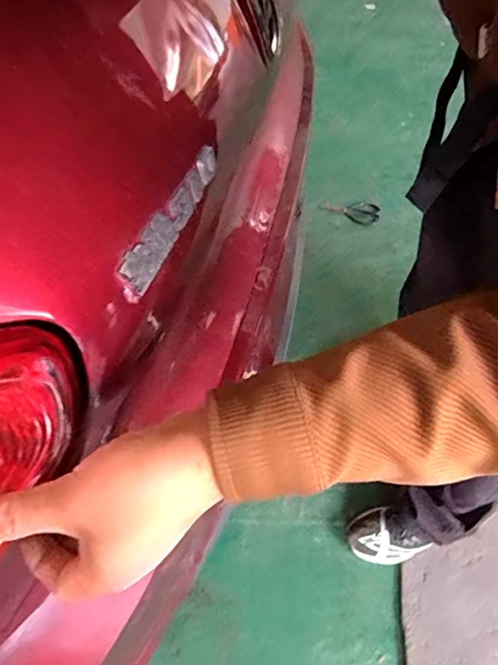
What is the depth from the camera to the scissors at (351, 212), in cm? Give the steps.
Edges: (320, 209), (377, 204)
Real size parallel to the image plane ≈ 19.4 cm
Size in pixels = √((377 − 320)² + (209 − 204)²) = 57 px
Focal length ≈ 480 px
Depth = focal length × real size ÷ size in pixels = 480 × 19.4 ÷ 57 = 163.4 cm
